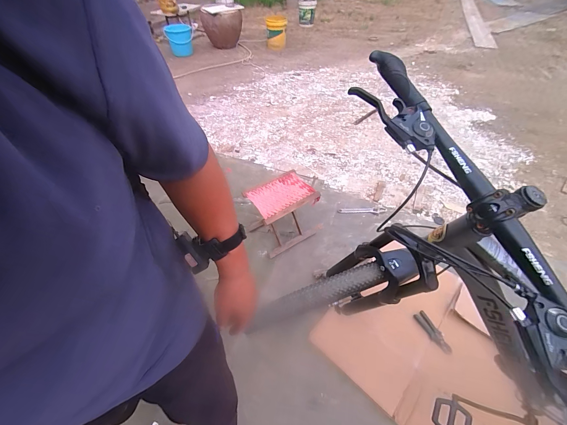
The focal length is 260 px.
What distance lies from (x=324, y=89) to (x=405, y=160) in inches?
50.01

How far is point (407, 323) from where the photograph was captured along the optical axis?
109.8cm

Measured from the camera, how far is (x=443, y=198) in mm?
1620

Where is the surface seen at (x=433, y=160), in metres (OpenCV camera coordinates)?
(1.058, -0.366, 1.849)

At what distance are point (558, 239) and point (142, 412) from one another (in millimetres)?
2081

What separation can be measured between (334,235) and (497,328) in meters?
0.891

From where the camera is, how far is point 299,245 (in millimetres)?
1364

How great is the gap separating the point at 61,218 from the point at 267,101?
2.642 meters

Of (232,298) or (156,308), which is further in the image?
(232,298)

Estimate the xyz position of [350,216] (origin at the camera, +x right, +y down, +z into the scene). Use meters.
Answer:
(0.396, 0.021, 1.535)

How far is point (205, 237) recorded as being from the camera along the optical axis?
40.8 centimetres

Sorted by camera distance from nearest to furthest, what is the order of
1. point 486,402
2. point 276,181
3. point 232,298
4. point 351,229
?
point 232,298
point 486,402
point 276,181
point 351,229

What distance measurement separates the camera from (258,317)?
833mm

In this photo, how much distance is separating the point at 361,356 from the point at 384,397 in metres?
0.146

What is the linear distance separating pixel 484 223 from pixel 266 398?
0.962m

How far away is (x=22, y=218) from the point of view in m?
0.141

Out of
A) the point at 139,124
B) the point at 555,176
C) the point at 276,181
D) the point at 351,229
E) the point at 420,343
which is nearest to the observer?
the point at 139,124

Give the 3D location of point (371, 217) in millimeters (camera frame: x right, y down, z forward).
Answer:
(510, 28, 1513)

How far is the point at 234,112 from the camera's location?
2.431 metres

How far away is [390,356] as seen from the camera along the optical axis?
3.385ft

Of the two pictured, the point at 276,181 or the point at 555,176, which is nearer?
the point at 276,181

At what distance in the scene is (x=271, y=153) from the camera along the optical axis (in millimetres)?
1988

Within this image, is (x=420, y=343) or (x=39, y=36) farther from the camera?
(x=420, y=343)
